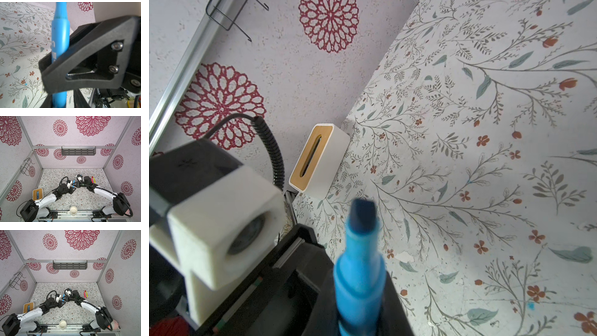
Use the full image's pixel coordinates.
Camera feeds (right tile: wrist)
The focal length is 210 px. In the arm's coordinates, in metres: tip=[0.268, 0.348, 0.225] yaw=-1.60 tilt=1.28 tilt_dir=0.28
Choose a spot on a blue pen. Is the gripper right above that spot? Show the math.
Blue pen: at (361, 273)
Going straight down, the gripper lands at: (498, 314)
Gap right in the image ≈ 0.030 m (measured parallel to the ground, though from here the point appears left of the landing spot)
Gap up in the image ≈ -0.006 m (measured parallel to the ground, though from here the point appears above the landing spot)
Image right, in the arm's axes = (cos(yaw), sin(yaw)) = (cos(-1.60), sin(-1.60)) = (-0.029, -1.000)
Image up, in the arm's axes = (-sin(yaw), cos(yaw)) = (1.000, -0.029)
Move = gap right · image right + gap up · image up = 0.030 · (-0.029, -1.000) + (-0.006) · (1.000, -0.029) = (-0.007, -0.030) m
New position = tip + move = (0.268, 0.348) + (-0.007, -0.030) = (0.261, 0.318) m
Length of the move = √((-0.007)² + (-0.030)²) = 0.031 m
Lined up (within 0.02 m)? 0.031 ≥ 0.02, so no
